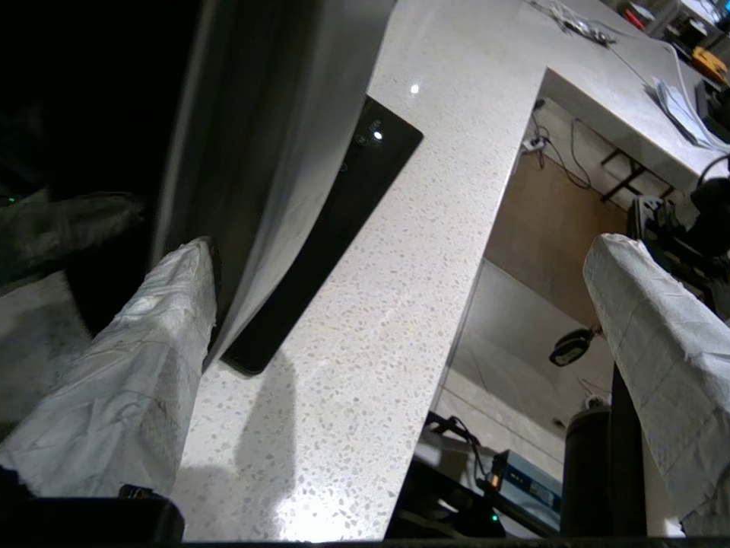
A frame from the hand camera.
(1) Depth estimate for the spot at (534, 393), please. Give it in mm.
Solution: 1593 mm
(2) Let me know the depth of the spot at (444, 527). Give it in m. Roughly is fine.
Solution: 0.95 m
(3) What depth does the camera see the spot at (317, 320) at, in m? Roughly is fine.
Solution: 0.31 m
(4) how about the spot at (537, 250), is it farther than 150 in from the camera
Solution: nope
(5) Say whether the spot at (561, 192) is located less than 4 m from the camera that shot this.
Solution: yep
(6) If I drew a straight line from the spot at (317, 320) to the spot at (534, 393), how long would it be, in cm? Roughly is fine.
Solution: 145 cm
